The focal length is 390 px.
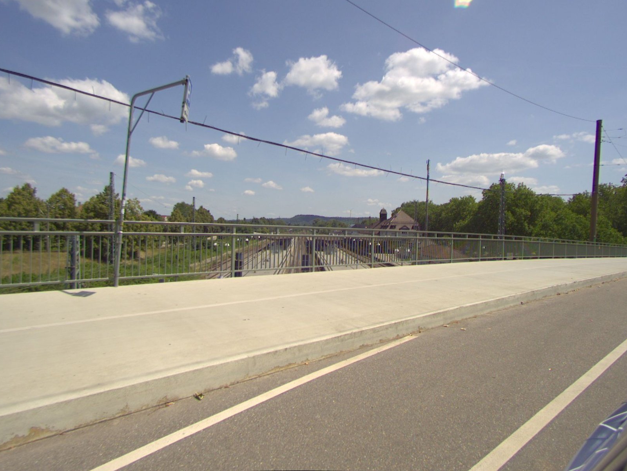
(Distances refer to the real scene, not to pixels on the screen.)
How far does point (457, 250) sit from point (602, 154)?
2624 centimetres

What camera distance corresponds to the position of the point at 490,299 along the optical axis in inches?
312

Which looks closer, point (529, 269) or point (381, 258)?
point (381, 258)

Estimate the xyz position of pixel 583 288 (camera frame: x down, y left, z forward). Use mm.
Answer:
(1518, -8020, 11892)

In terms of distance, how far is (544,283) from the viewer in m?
10.6

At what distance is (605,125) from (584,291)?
98.1 feet

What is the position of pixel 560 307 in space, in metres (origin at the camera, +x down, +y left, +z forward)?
(1.47, -5.29, 8.54)

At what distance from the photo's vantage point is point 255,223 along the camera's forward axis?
939 centimetres

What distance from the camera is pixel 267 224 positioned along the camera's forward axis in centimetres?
966

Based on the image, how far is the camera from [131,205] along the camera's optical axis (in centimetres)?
7493

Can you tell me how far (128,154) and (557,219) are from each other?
5487 cm

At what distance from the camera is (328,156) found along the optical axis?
11871 mm

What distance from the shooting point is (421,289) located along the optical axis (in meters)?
8.53

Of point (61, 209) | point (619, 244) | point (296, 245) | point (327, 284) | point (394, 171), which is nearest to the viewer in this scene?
point (327, 284)

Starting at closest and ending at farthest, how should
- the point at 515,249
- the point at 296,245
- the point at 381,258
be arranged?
the point at 296,245
the point at 381,258
the point at 515,249

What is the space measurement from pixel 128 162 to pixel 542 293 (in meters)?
9.93

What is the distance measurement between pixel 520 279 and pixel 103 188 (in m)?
70.7

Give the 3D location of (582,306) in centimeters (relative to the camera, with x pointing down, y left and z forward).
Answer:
(149, -587, 873)

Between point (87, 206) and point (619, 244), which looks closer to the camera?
point (619, 244)

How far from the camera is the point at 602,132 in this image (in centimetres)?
3369

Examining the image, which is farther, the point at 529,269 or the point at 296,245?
the point at 529,269

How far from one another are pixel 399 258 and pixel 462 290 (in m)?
4.83

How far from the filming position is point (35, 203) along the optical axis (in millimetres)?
67075
